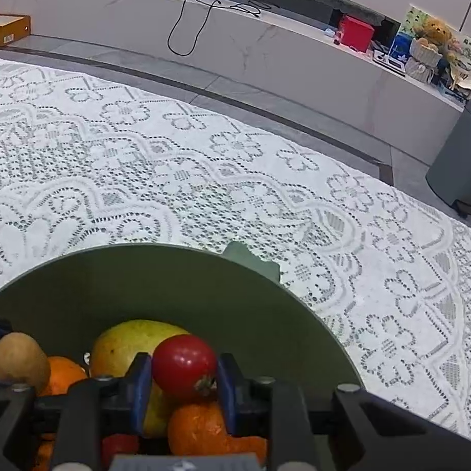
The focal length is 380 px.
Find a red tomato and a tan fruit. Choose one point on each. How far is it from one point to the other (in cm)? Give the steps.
Red tomato: pixel (184, 362), depth ≈ 14.3 cm
Tan fruit: pixel (19, 360), depth ≈ 13.3 cm
Offset in the image plane ≈ 6.2 cm
Depth offset = 14.3 - 13.3 = 1.0 cm
Distance = sqrt(offset in the image plane^2 + depth offset^2) = sqrt(6.2^2 + 1.0^2) = 6.3 cm
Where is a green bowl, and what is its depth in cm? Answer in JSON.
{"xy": [64, 302], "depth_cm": 19.2}
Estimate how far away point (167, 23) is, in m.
1.41
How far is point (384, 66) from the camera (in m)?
1.21
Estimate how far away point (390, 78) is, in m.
1.22
